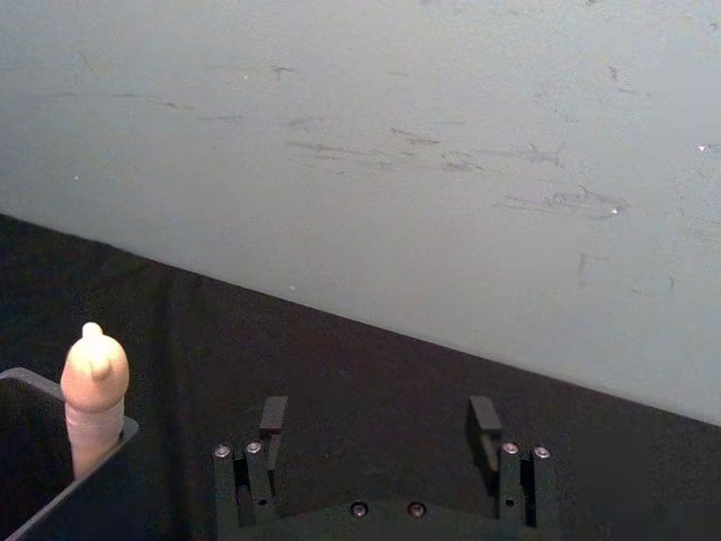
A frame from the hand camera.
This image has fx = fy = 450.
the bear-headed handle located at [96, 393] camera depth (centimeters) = 13.1
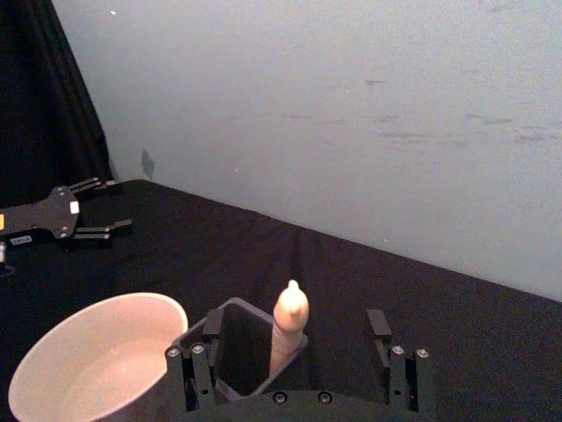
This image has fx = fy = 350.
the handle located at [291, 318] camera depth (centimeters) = 16.6
